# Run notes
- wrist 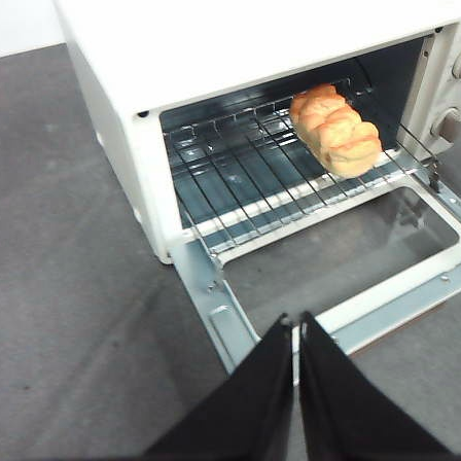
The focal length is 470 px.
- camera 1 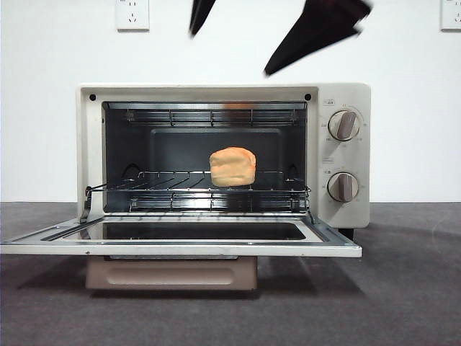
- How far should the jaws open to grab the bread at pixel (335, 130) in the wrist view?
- approx. 5.8cm
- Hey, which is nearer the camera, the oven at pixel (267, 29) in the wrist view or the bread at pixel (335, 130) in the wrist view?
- the oven
